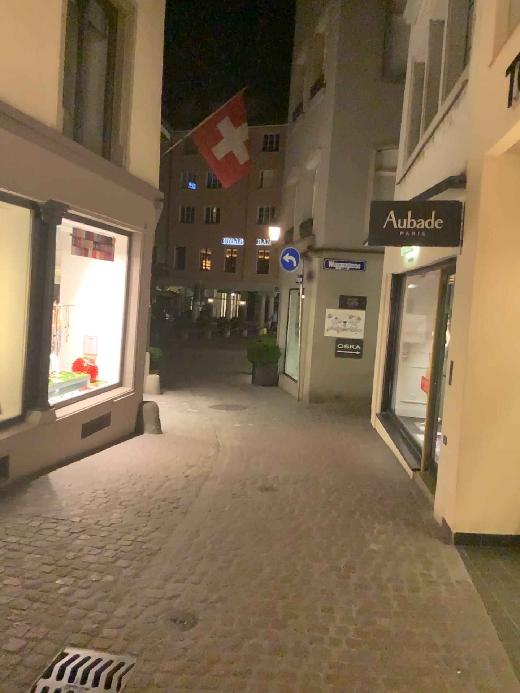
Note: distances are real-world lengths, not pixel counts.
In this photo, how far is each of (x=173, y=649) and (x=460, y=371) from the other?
2.76m

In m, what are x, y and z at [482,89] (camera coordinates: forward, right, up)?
(3.93, 1.52, 1.70)

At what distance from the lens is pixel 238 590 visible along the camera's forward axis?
3.37 m

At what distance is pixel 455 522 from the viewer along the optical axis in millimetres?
4363

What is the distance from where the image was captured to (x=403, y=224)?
4.77 meters

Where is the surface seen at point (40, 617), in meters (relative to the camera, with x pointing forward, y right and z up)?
(2.94, -1.11, -1.42)

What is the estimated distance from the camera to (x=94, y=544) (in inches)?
153

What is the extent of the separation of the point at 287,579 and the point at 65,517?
1796mm

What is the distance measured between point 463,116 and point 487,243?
3.15 ft

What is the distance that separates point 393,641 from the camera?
291cm

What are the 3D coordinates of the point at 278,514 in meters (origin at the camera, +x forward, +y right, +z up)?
(4.73, 0.16, -1.44)

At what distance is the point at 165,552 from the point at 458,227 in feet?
10.8

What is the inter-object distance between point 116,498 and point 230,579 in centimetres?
168

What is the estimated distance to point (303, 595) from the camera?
132 inches

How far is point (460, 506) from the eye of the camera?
4.34 m

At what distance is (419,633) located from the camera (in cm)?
299

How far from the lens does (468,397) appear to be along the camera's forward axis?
14.0 ft
